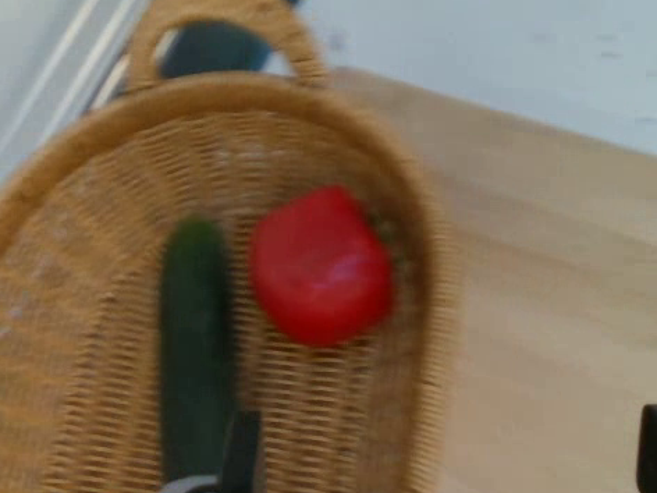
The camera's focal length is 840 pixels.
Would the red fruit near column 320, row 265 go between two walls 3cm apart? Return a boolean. False
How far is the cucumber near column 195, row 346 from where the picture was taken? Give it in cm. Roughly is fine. 41cm
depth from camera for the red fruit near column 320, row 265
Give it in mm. 382mm
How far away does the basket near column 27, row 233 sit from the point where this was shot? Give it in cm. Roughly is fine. 46cm
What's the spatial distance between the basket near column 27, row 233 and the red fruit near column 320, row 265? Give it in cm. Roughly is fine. 17cm
